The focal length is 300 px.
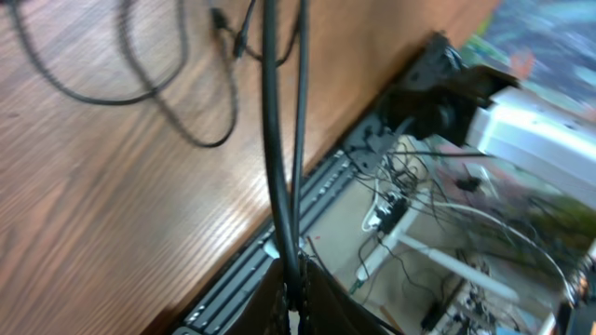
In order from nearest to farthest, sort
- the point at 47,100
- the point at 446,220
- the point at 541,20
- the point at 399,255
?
the point at 47,100
the point at 541,20
the point at 446,220
the point at 399,255

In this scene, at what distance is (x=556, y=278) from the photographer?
1023mm

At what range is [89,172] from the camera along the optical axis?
311mm

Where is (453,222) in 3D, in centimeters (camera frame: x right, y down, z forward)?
(81.8, 29.1, 159.8)

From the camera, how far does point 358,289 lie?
67.94 inches

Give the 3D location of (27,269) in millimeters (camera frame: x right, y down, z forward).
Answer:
(-276, 103, 305)

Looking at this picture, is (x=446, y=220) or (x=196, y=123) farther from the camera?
(x=446, y=220)

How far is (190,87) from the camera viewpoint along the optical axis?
337 millimetres

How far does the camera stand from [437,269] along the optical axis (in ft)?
6.67

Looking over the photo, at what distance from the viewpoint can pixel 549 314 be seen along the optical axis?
100.6 cm

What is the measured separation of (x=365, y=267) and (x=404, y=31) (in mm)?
1490

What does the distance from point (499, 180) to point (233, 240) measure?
4.962 feet

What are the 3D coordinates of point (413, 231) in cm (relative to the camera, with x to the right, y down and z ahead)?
(66.7, 37.0, 176.5)

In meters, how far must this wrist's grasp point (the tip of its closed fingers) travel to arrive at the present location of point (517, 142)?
0.28

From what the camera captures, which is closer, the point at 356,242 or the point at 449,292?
the point at 356,242

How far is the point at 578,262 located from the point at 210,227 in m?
1.26

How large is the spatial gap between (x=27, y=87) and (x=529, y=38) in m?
1.08

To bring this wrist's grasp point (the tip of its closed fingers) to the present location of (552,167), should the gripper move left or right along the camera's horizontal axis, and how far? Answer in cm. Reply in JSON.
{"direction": "right", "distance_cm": 22.9}

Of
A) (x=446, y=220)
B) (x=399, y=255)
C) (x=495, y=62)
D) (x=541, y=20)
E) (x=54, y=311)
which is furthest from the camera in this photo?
(x=399, y=255)

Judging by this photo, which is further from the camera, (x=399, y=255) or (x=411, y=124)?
(x=399, y=255)

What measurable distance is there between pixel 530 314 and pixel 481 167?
2.252 ft

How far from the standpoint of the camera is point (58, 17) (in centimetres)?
27.4

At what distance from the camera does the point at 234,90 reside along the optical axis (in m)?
0.36

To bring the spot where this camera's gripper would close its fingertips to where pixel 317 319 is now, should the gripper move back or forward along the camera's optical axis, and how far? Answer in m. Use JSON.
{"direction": "back", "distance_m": 0.036}

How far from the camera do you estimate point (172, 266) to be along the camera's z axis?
0.37 meters

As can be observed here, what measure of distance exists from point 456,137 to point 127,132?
354 millimetres

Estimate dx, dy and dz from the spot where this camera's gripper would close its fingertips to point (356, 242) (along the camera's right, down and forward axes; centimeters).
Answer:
(31.0, 36.9, 154.1)
